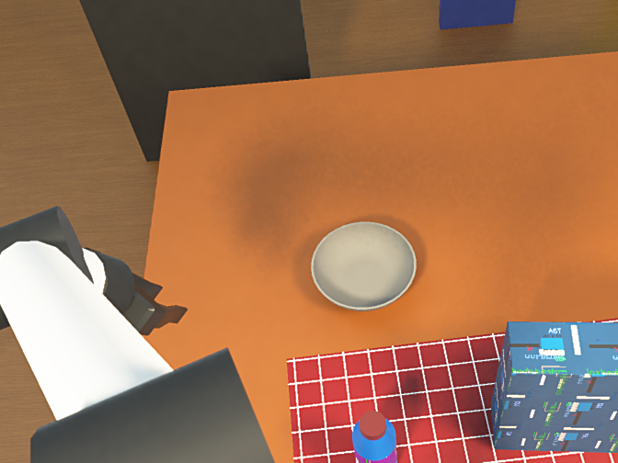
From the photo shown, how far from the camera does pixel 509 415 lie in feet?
2.809

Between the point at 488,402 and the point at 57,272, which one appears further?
the point at 488,402

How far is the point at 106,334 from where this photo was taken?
40.2 centimetres

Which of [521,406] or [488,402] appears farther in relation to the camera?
[488,402]

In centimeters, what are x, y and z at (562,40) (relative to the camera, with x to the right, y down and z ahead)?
(82.4, -62.1, 252.8)

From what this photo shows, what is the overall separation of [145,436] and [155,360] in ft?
0.283

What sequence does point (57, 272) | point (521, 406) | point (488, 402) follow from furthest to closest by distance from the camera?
point (488, 402)
point (521, 406)
point (57, 272)

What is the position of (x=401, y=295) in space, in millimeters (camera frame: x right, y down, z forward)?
(123, 85, 1037)

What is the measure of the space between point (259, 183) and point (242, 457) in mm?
956

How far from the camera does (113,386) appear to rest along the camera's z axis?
13.59 inches

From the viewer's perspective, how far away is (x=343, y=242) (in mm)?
1123

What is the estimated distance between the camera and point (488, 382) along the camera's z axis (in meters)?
0.993

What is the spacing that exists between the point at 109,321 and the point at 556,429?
622 mm

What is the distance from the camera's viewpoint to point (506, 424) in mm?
878

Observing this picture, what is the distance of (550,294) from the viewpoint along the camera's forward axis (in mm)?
1059

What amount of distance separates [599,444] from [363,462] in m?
0.276

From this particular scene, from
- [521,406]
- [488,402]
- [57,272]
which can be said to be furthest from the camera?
[488,402]

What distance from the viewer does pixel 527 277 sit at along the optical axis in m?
1.078

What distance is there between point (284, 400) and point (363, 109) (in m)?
0.530

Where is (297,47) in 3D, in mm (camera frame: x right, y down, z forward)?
(-30, -486, 2044)

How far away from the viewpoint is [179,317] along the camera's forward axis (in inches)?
33.71

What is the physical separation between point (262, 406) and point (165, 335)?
0.180 metres
